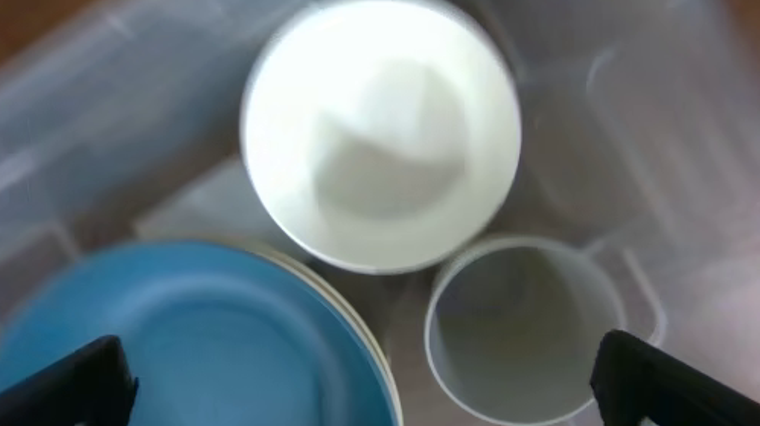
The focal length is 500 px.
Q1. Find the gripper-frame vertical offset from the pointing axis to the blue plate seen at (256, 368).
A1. Down 13.7 cm.

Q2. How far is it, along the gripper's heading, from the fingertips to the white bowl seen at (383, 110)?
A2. 16.7 cm.

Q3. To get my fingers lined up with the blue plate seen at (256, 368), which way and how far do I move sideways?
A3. Left 6.1 cm.

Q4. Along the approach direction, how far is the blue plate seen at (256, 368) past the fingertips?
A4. 12.7 cm.

